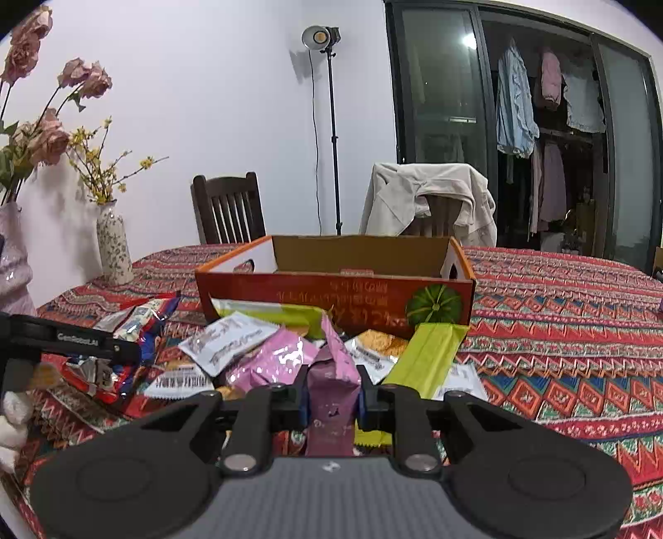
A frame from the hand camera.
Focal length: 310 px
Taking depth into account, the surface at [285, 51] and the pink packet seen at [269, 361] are 196.3 cm apart.
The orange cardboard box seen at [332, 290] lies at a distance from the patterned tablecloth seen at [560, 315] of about 31.8 cm.
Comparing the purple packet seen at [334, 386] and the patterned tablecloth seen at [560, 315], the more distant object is the patterned tablecloth.
